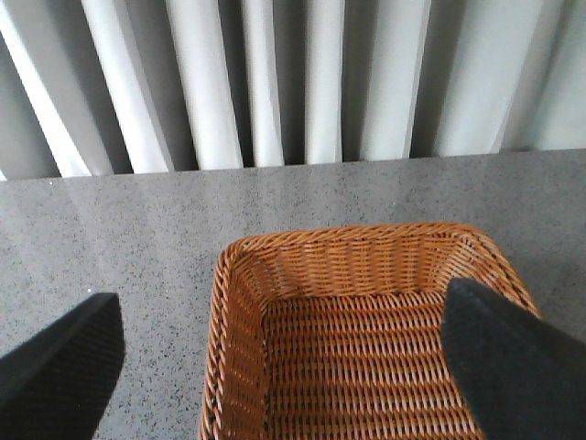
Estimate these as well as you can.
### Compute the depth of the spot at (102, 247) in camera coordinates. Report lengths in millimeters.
Close to 502mm.

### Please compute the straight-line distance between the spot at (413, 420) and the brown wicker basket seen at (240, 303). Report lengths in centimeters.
16.1cm

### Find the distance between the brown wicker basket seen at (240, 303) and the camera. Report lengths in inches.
Estimated at 15.1in.

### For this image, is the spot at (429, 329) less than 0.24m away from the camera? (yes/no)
no

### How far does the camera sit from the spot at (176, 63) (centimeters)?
56.2cm from the camera.

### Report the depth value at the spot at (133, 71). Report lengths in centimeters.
51.8cm or so.

